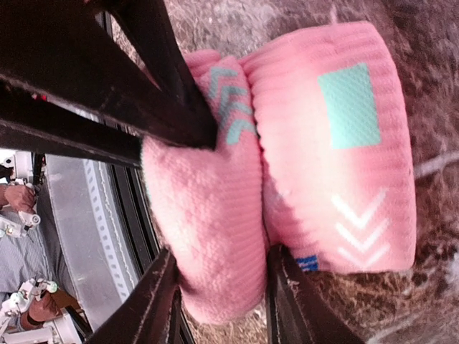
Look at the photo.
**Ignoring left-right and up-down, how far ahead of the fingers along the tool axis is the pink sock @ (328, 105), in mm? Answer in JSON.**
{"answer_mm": 13}

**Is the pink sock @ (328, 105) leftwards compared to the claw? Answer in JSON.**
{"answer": false}

